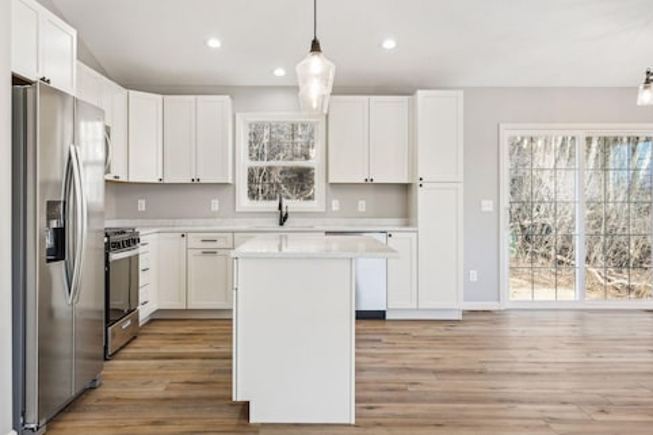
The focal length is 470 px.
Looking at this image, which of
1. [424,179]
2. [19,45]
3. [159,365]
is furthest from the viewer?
[424,179]

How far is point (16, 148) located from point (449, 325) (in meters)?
3.68

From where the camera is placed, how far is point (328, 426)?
244 centimetres

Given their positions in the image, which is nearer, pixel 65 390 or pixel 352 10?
pixel 65 390

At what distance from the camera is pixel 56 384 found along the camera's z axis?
7.93 feet

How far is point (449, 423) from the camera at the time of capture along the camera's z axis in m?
2.48

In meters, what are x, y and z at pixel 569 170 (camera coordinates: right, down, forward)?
(2.62, -0.52, 5.12)

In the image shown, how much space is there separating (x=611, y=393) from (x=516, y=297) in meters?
2.26

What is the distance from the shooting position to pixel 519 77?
191 inches

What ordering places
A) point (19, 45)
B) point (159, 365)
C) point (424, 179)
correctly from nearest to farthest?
point (19, 45) < point (159, 365) < point (424, 179)

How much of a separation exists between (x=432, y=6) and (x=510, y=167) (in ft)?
6.94

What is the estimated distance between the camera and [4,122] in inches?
80.9

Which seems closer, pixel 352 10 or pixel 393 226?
pixel 352 10

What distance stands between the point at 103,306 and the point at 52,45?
5.47 feet

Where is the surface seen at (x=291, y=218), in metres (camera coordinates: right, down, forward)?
(-0.38, 0.01, 5.09)

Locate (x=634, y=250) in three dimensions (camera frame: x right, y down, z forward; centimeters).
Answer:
(331, 34, 518)

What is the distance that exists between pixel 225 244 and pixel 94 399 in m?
2.02

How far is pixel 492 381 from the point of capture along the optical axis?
3.07m

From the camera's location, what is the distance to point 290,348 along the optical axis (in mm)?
2429

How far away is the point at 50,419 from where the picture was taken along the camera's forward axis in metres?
2.45

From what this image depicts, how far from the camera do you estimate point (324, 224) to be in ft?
16.5

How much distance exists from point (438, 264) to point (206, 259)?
225cm
